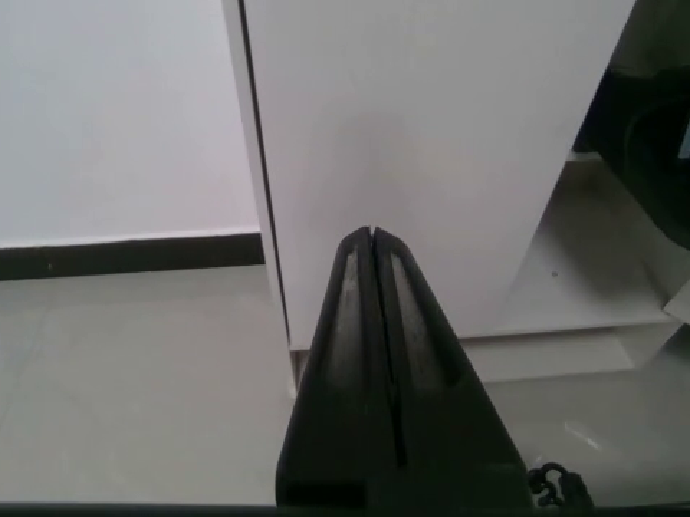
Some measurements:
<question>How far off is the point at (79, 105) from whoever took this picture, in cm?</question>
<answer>Roughly 61.5 cm.</answer>
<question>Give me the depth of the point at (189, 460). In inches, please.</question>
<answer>Roughly 24.8 in.</answer>
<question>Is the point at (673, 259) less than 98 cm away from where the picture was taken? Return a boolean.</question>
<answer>True</answer>
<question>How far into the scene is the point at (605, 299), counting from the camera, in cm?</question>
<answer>Roughly 64.5 cm.</answer>
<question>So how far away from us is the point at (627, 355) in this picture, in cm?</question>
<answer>Roughly 74.8 cm.</answer>
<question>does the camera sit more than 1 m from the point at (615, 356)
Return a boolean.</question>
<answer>False</answer>
